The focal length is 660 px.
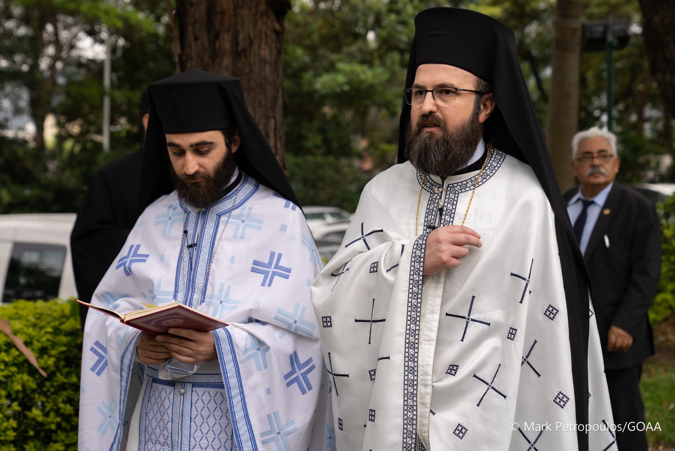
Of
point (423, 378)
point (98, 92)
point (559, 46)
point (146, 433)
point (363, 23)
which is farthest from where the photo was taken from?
point (98, 92)

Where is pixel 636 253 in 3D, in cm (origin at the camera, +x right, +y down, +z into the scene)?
(190, 18, 420)

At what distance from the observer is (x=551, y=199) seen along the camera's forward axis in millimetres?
2445

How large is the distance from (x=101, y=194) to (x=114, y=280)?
3.33 ft

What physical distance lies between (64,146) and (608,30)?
855 inches

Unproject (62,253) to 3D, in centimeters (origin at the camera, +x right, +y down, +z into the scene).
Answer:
(-221, 22, 529)

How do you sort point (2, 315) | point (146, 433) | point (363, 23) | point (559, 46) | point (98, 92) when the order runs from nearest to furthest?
point (146, 433) → point (2, 315) → point (559, 46) → point (363, 23) → point (98, 92)

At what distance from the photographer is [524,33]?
2339 centimetres

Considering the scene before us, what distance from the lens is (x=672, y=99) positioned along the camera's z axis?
696 cm

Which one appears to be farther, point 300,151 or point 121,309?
point 300,151

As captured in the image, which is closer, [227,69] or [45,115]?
[227,69]

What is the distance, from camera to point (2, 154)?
22766mm

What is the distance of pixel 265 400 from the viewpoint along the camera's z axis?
2828 millimetres

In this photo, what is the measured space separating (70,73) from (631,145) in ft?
71.5

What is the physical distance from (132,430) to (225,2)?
2.69m

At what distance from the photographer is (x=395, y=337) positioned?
94.0 inches

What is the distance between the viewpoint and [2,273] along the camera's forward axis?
17.7ft

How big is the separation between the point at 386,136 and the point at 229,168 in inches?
831

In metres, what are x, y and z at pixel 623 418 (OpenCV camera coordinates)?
(1.78, 1.20, 4.11)

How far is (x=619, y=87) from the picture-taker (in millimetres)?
27031

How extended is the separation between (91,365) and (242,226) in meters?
0.98

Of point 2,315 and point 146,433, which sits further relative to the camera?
point 2,315

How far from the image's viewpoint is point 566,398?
2.35 metres
